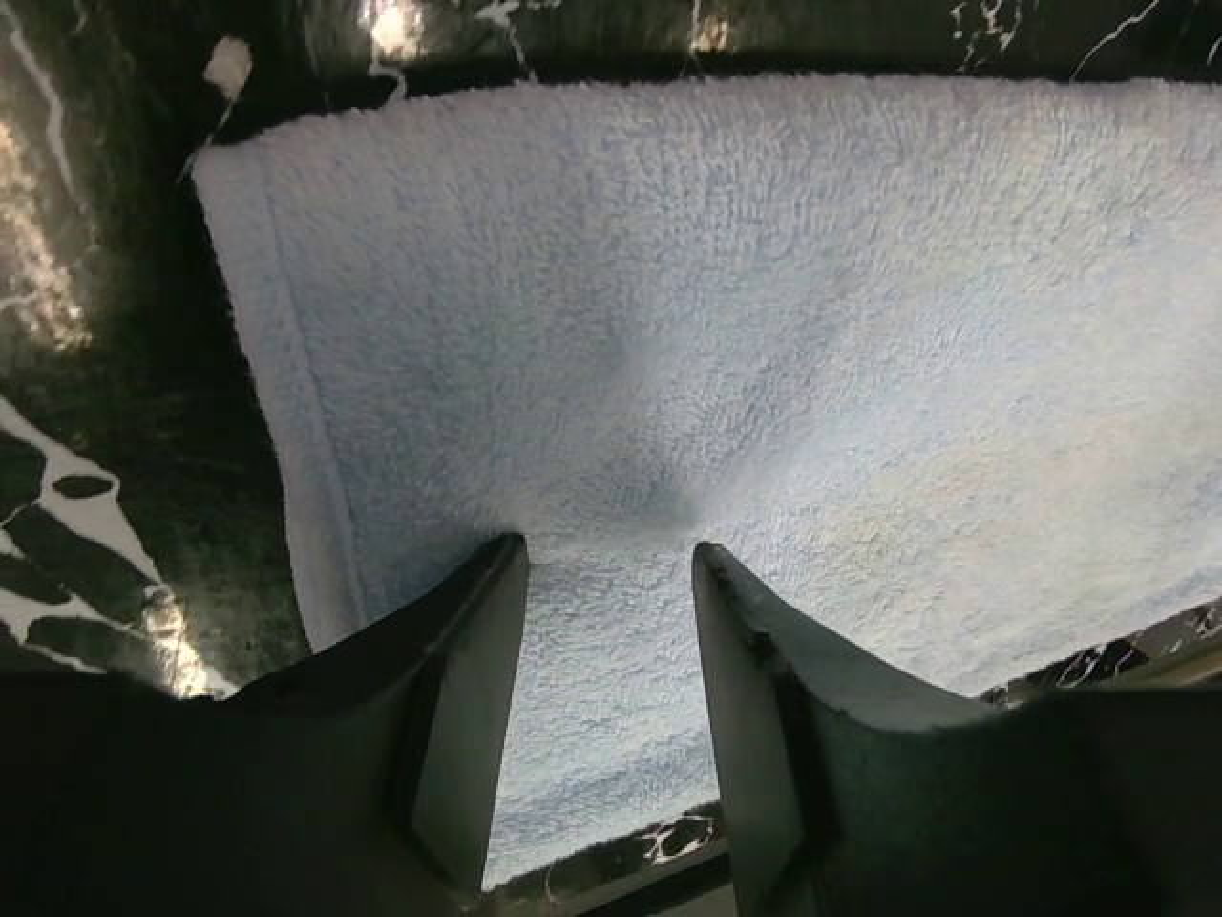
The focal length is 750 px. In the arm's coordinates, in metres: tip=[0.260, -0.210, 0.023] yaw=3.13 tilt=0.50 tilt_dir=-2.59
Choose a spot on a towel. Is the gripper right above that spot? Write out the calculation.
Towel: pixel (881, 335)
Where the gripper would land: (594, 547)
Offset right in the picture ≈ 0.061 m
Offset up in the picture ≈ 0.038 m
Picture right, in the arm's axes = (cos(yaw), sin(yaw)) = (cos(3.13), sin(3.13)) = (-1.000, 0.012)
Picture up, in the arm's axes = (-sin(yaw), cos(yaw)) = (-0.012, -1.000)
Move = offset right × picture right + offset up × picture up = 0.061 × (-1.000, 0.012) + 0.038 × (-0.012, -1.000) = (-0.061, -0.037) m
Target = tip + move = (0.260, -0.210) + (-0.061, -0.037) = (0.199, -0.247) m
Length of the move = √((-0.061)² + (-0.037)²) = 0.071 m
Lined up (within 0.02 m)? 0.071 ≥ 0.02, so no
